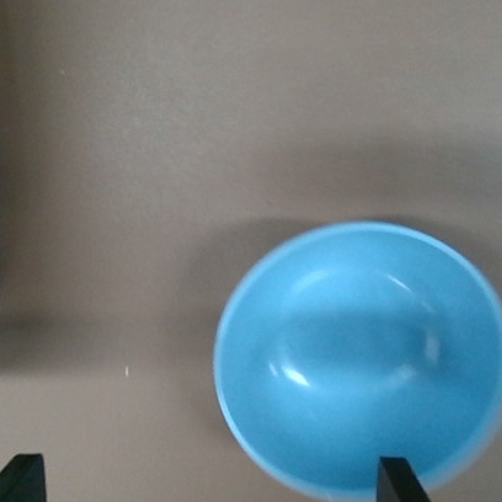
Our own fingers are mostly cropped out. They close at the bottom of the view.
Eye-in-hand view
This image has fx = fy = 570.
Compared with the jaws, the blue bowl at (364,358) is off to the right.
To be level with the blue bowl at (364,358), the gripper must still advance 5 inches.
